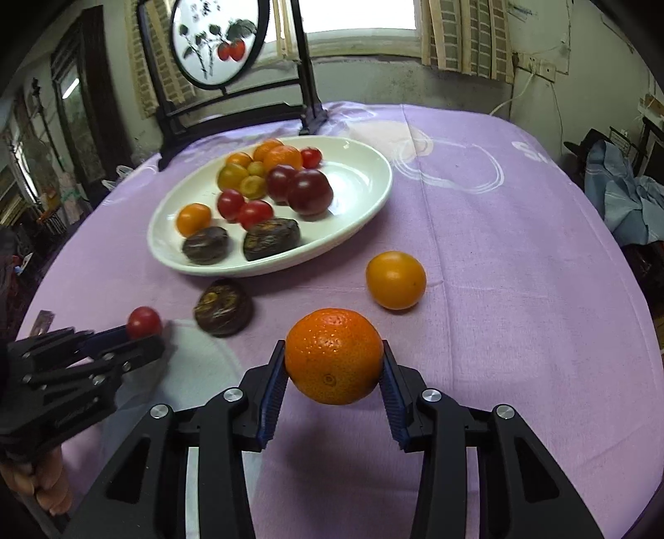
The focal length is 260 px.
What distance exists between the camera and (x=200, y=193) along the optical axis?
0.283 m

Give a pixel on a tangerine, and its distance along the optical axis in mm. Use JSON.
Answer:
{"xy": [334, 357], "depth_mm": 93}

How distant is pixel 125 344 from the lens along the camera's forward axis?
0.119 meters

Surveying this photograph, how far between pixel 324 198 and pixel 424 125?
0.289 metres

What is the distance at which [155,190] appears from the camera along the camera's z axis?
0.343m

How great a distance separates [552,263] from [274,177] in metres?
0.272

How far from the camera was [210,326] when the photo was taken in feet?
0.505

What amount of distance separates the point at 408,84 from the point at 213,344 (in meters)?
1.072

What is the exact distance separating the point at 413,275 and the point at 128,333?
0.202 meters

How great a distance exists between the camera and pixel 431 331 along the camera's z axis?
15.2 cm

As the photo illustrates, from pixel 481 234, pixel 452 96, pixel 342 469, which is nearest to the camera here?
pixel 342 469

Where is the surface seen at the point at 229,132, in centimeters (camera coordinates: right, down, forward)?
(-22.8, -33.2, 46.0)

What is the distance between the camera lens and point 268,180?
232mm

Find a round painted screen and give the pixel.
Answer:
(216, 42)

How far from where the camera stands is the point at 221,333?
0.526 feet

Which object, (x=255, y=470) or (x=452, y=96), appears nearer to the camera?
(x=255, y=470)

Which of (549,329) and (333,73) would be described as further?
(333,73)

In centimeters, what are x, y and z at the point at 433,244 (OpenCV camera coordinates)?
(8.2, -3.1, 19.6)

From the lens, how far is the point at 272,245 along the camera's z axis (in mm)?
166
